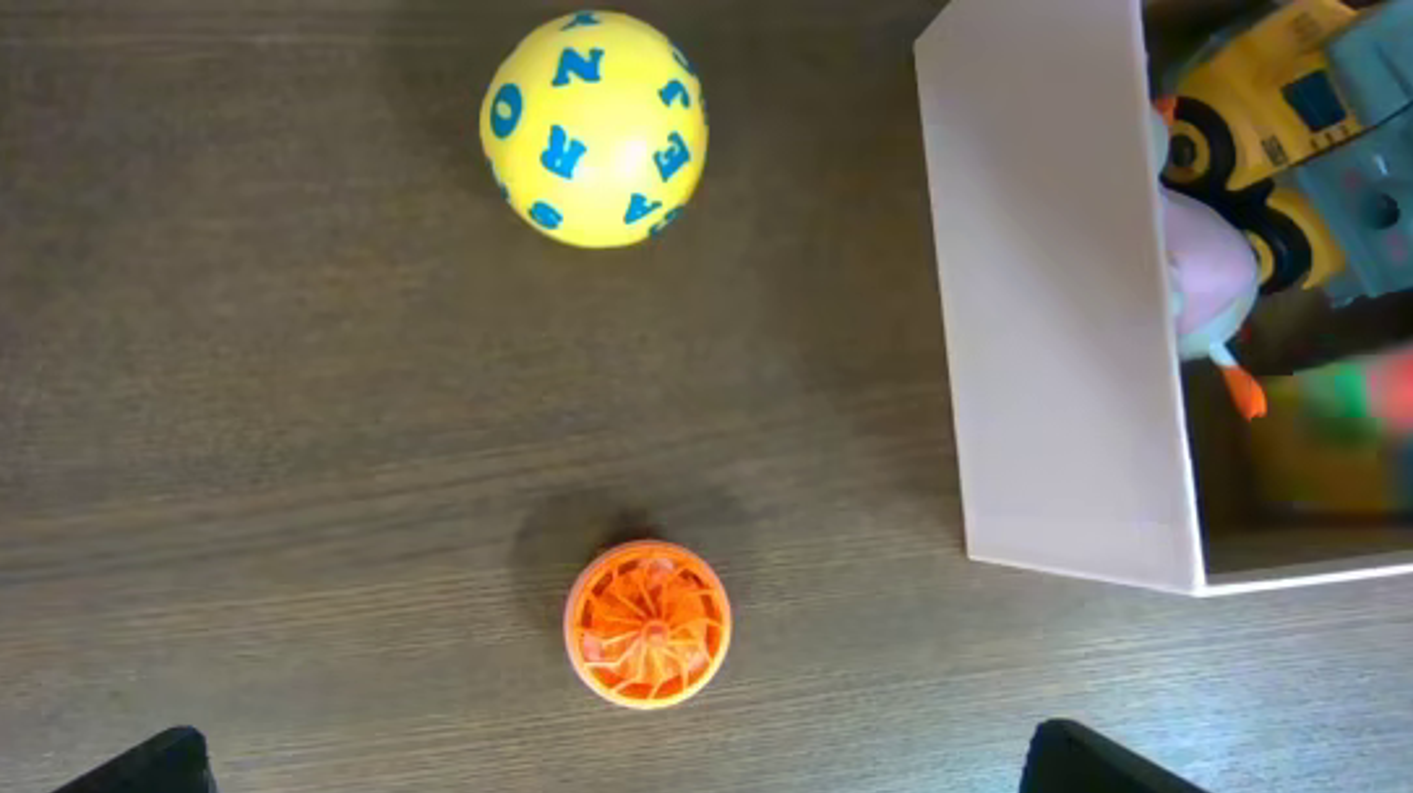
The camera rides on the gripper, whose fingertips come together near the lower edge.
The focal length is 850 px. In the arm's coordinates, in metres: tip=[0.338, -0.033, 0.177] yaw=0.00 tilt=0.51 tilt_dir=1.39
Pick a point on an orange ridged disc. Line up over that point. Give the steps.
Orange ridged disc: at (645, 624)
Where the gripper would land: (570, 606)
Gap right in the picture ≈ 0.023 m
Gap up in the picture ≈ -0.005 m
Picture right, in the arm's axes = (cos(yaw), sin(yaw)) = (cos(0.00), sin(0.00)) = (1.000, 0.000)
Picture up, in the arm's axes = (-sin(yaw), cos(yaw)) = (0.000, 1.000)
Move = gap right · picture right + gap up · picture up = 0.023 · (1.000, 0.000) + (-0.005) · (0.000, 1.000) = (0.023, -0.005) m
New position = tip + move = (0.338, -0.033) + (0.023, -0.005) = (0.361, -0.038) m
Length of the move = √(0.023² + (-0.005)²) = 0.024 m
Already lined up (within 0.02 m)? 0.024 ≥ 0.02, so no
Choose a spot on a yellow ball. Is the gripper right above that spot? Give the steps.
Yellow ball: at (593, 108)
Where the gripper would land: (570, 606)
Gap right in the picture ≈ 0.003 m
Gap up in the picture ≈ 0.136 m
Picture right, in the arm's axes = (cos(yaw), sin(yaw)) = (cos(0.00), sin(0.00)) = (1.000, 0.000)
Picture up, in the arm's axes = (-sin(yaw), cos(yaw)) = (0.000, 1.000)
Move = gap right · picture right + gap up · picture up = 0.003 · (1.000, 0.000) + 0.136 · (0.000, 1.000) = (0.003, 0.136) m
New position = tip + move = (0.338, -0.033) + (0.003, 0.136) = (0.341, 0.103) m
Length of the move = √(0.003² + 0.136²) = 0.136 m
Lined up (within 0.02 m)? 0.136 ≥ 0.02, so no
